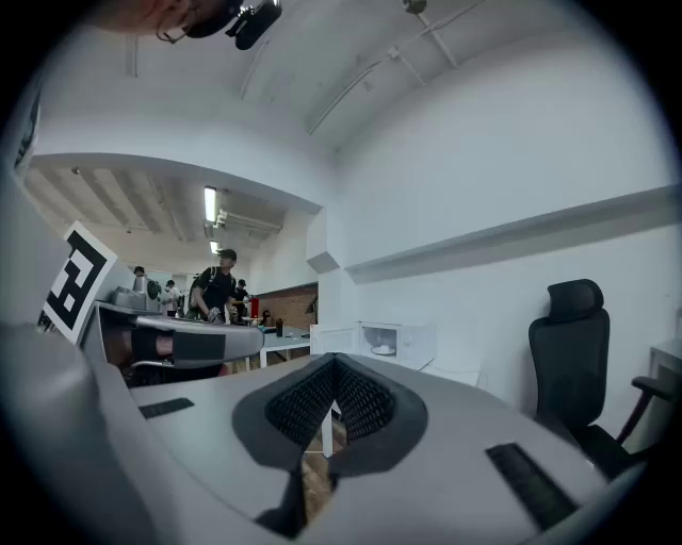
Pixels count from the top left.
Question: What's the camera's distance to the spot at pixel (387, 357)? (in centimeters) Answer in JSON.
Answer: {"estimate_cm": 88.5}

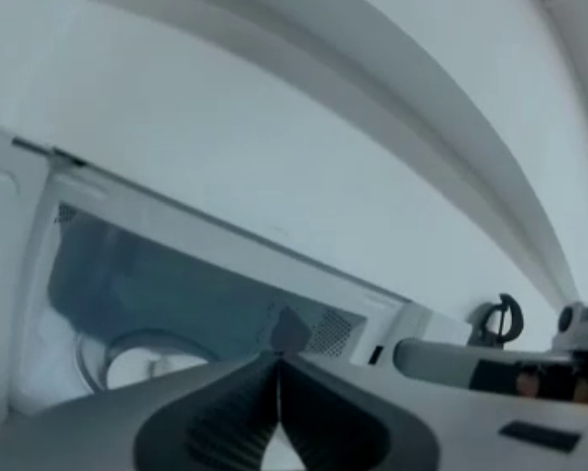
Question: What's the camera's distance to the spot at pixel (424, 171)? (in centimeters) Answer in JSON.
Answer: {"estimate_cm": 61.6}

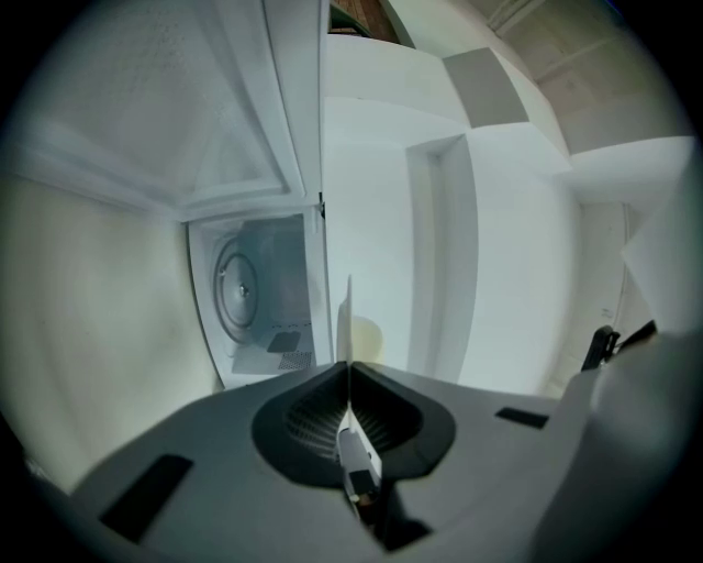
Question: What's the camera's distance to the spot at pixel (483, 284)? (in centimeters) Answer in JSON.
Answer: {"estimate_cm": 45.1}

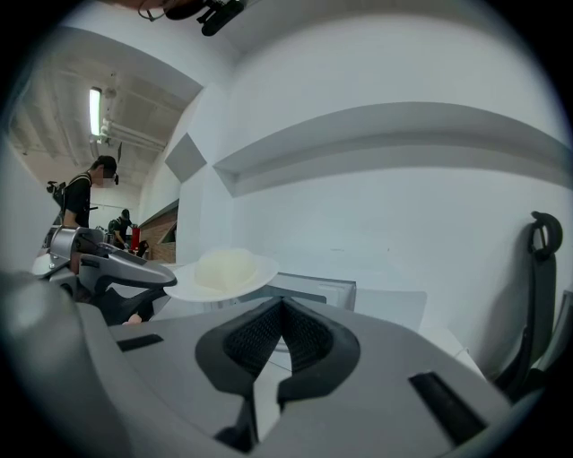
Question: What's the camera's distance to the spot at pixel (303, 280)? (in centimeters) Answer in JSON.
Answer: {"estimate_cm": 21.8}

